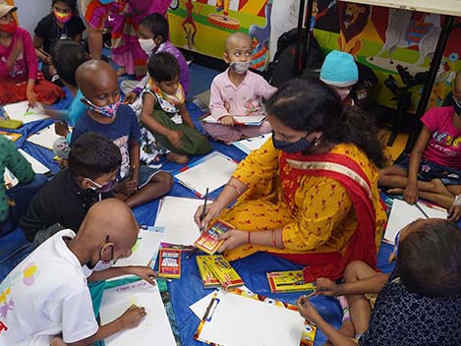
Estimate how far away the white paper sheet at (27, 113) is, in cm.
339.3
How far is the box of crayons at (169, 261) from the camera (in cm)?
202.0
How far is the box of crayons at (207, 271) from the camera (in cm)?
194.5
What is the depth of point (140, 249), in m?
2.090
